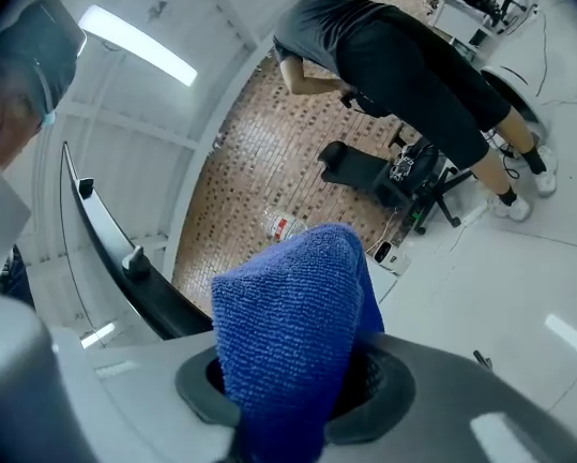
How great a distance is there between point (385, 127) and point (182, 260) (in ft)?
9.857

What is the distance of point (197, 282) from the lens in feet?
6.879

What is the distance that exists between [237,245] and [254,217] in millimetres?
407

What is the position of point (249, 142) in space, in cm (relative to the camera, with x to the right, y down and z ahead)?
(-42.8, -98.7, 165.9)

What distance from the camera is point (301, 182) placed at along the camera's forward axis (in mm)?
1563

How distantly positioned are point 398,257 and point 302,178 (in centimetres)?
111.8

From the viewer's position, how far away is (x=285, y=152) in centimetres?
157.2

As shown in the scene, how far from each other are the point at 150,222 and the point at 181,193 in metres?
0.632

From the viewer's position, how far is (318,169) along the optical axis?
4.938 feet

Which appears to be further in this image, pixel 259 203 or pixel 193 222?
pixel 193 222

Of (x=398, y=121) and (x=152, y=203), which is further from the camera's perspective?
(x=152, y=203)

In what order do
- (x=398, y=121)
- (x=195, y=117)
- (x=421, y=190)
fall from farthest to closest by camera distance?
(x=195, y=117)
(x=398, y=121)
(x=421, y=190)

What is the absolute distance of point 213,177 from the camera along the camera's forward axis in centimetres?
182.6

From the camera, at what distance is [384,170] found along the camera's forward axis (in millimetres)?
825

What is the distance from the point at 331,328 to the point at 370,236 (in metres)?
1.578

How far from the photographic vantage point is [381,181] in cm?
87.3

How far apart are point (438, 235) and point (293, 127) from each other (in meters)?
1.607

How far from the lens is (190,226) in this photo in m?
2.006

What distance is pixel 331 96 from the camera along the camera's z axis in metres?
1.382

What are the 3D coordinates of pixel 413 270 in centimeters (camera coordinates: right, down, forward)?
(89.7, 26.8, 94.4)

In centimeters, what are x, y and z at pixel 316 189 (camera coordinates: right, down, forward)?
(26.6, -41.3, 153.0)

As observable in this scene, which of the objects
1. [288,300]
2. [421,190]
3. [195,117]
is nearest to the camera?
[288,300]

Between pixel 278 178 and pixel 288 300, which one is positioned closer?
pixel 288 300
